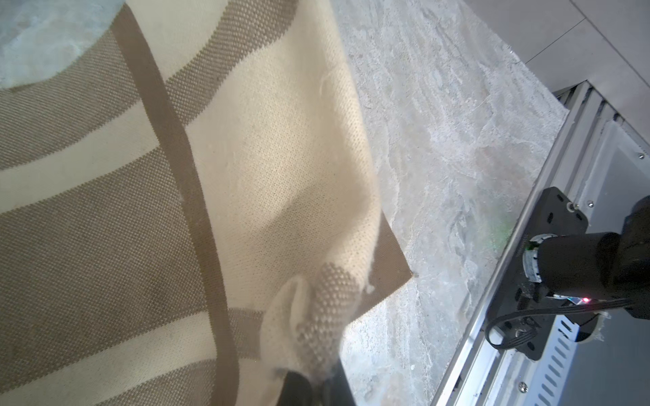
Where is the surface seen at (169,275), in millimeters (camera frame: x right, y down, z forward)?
(-115, 47, 175)

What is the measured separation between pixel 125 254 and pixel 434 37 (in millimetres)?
419

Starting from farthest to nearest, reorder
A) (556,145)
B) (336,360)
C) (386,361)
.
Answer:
(556,145) → (386,361) → (336,360)

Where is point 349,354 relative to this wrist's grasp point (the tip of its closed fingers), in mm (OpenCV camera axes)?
(30, 78, 120)

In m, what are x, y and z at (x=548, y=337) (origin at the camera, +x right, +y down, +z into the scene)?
(0.276, 0.142, 0.271)

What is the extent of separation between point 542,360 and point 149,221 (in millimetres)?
432

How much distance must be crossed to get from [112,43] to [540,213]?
0.490 metres

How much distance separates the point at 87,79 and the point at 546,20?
0.617 m

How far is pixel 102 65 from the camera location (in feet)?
0.616

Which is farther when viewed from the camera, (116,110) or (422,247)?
(422,247)

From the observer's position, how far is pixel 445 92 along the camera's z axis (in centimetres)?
29.8

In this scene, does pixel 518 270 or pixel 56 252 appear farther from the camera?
pixel 518 270

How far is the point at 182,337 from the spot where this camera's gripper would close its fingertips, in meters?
0.133

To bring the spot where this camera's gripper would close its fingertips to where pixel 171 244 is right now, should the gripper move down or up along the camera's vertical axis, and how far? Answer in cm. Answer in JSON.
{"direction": "up", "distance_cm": 2.5}

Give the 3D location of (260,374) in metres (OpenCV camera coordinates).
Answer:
(-0.020, 0.053, 0.079)

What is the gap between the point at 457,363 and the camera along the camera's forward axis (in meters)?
0.240

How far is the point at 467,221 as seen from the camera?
0.905 ft

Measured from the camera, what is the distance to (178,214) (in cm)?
18.2

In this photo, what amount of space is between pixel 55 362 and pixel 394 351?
26.8cm

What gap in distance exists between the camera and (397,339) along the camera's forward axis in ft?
0.753

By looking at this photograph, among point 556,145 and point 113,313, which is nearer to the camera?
point 113,313

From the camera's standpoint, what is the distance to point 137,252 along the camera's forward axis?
17.4 centimetres

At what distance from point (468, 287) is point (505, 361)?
8.4 cm

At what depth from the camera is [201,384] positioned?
0.168 meters

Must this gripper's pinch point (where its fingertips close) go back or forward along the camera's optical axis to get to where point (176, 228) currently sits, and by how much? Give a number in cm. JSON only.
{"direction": "forward", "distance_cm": 8.6}

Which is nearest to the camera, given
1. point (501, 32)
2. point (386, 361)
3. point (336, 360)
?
point (336, 360)

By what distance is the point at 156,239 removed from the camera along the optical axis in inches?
6.99
